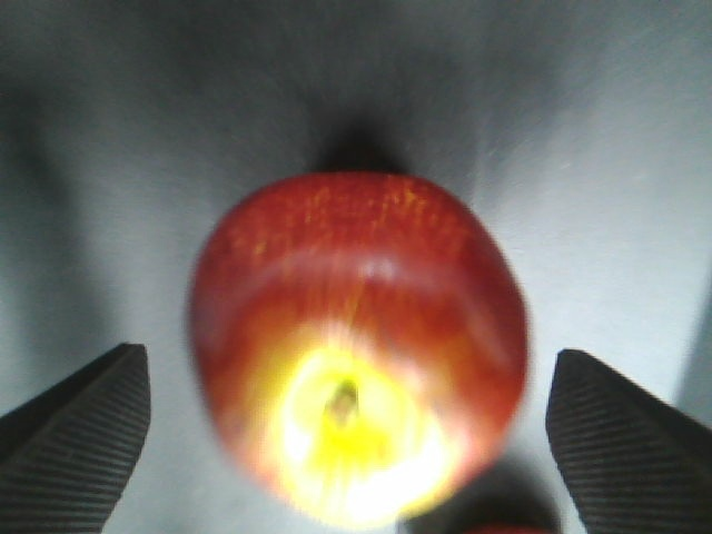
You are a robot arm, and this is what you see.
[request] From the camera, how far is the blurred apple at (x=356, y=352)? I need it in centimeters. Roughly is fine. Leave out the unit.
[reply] 10
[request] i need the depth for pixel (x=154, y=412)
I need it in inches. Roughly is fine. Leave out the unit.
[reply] 5
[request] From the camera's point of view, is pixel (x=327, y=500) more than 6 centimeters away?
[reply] yes
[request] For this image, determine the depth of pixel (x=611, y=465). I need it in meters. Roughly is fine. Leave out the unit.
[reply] 0.10
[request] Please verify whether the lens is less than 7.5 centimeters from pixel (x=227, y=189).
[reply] no
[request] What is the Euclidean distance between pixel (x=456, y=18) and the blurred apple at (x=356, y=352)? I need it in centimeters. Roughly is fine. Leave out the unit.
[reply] 11
